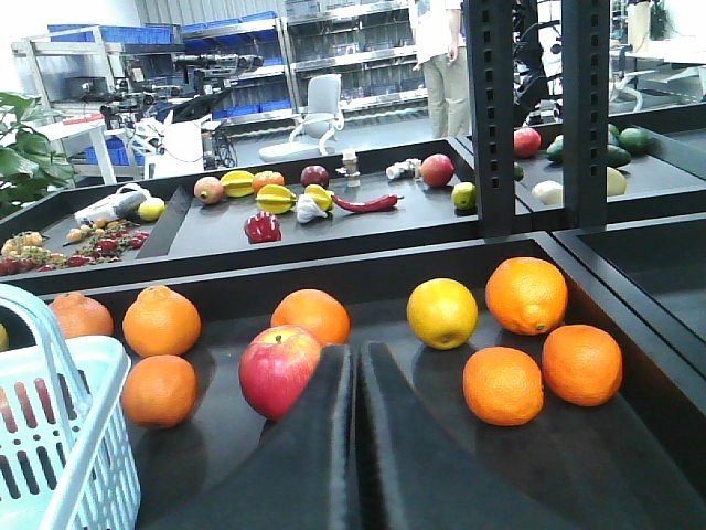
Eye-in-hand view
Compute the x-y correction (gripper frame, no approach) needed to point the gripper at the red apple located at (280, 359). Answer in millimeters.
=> left by 69mm, down by 228mm
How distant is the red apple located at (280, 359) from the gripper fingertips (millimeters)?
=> 439mm
